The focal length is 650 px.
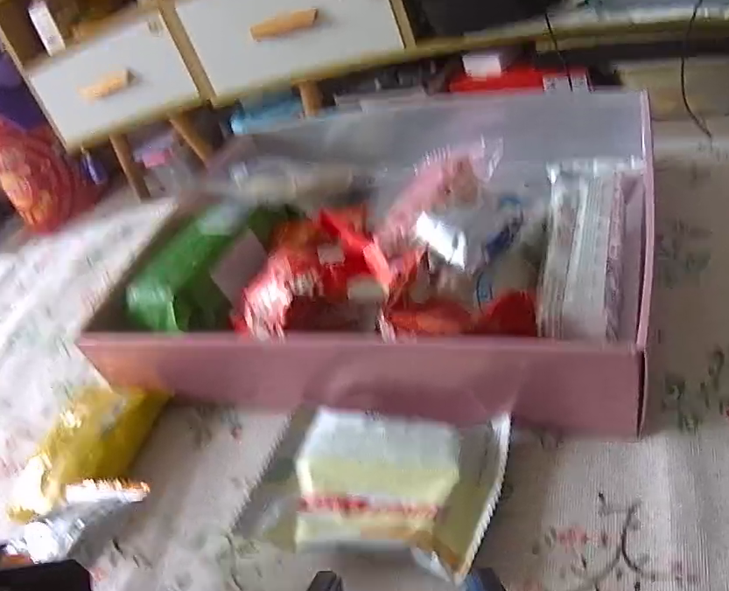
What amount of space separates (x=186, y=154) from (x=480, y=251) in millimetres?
1171

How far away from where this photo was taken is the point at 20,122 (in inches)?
51.77

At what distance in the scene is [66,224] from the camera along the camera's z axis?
1495 millimetres

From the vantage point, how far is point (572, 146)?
0.349m

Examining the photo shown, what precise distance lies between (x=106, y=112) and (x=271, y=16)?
42.3cm

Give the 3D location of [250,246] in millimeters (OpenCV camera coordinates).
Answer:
(-56, -25, 324)

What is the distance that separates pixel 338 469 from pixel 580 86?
3.028 ft

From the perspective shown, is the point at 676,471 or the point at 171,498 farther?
the point at 171,498

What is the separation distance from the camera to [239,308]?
309mm

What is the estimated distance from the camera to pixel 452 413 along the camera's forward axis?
23.5cm

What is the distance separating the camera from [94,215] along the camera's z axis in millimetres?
1455

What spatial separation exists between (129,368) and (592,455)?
0.206m

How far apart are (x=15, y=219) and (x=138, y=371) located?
1587mm

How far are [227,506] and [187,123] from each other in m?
1.128

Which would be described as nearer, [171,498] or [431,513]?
[431,513]

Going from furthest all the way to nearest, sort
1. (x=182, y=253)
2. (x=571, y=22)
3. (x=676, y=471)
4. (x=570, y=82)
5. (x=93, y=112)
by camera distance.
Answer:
(x=93, y=112) → (x=570, y=82) → (x=571, y=22) → (x=182, y=253) → (x=676, y=471)

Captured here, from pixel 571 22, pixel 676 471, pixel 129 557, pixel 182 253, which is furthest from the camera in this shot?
pixel 571 22

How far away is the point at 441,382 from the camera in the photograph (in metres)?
0.225

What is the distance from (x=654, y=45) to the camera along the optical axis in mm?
892

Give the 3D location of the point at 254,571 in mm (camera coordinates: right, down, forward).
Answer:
(-41, 98, 219)

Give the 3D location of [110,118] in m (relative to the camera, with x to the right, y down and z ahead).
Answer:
(-0.511, -0.378, 1.233)

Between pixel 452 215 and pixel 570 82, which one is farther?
pixel 570 82

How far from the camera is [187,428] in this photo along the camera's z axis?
28.8 centimetres
